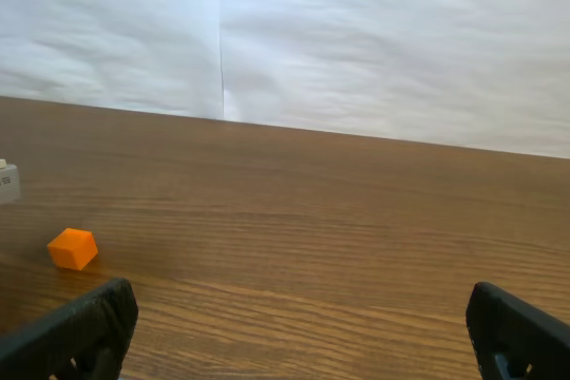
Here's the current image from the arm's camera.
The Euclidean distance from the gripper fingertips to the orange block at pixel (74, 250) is 0.296 m.
